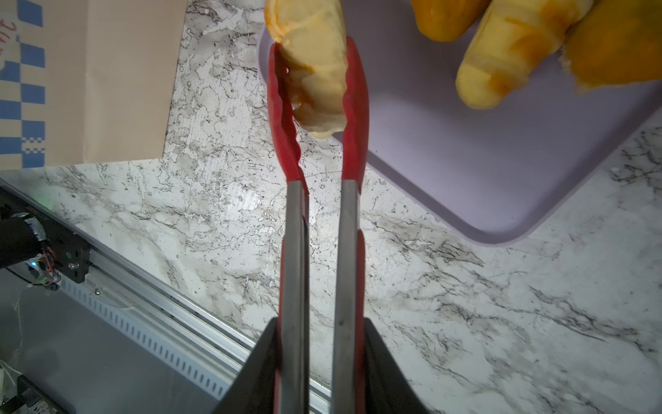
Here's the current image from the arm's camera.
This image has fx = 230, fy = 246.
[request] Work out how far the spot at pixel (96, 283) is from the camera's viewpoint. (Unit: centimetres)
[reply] Around 36 centimetres.
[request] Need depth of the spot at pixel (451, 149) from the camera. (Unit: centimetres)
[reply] 19 centimetres.
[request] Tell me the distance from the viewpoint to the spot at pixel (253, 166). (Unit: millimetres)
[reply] It's about 246 millimetres away.
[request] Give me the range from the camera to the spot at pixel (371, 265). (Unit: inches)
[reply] It's about 9 inches away.
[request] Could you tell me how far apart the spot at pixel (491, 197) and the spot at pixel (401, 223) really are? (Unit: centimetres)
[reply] The distance is about 7 centimetres.
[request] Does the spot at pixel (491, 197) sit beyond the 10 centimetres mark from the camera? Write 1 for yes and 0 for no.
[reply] 1
